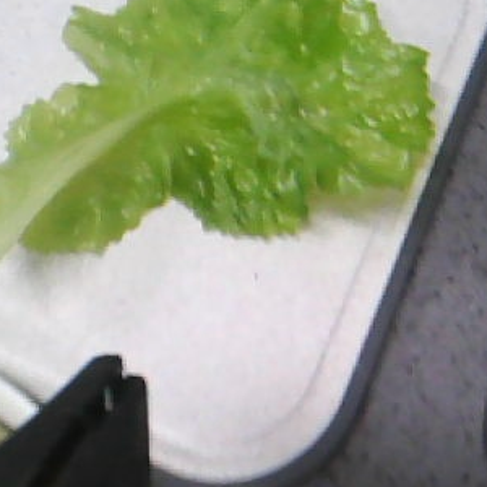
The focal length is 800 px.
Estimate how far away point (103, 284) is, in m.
0.251
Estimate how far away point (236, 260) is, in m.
0.261
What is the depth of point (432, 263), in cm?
27.5
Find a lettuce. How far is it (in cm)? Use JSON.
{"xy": [215, 129], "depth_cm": 26.9}
